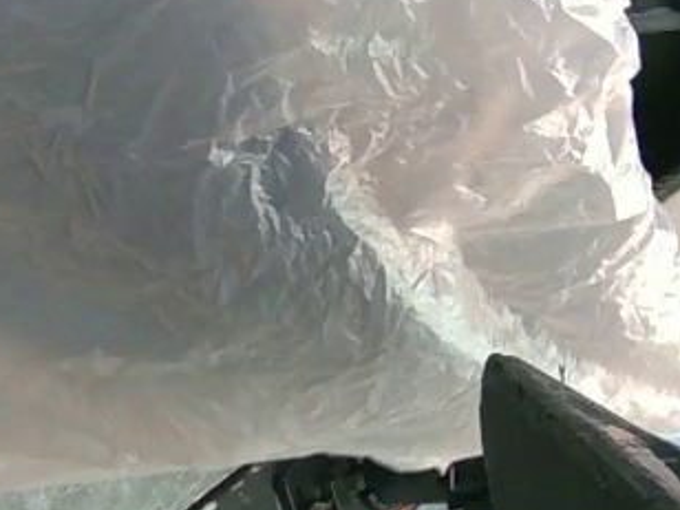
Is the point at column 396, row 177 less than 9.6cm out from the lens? no
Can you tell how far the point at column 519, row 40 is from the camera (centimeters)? Around 14.8cm.
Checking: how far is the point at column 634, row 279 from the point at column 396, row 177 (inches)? Best guess: 2.1in.
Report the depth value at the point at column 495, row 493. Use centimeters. Roughly 14.1cm.
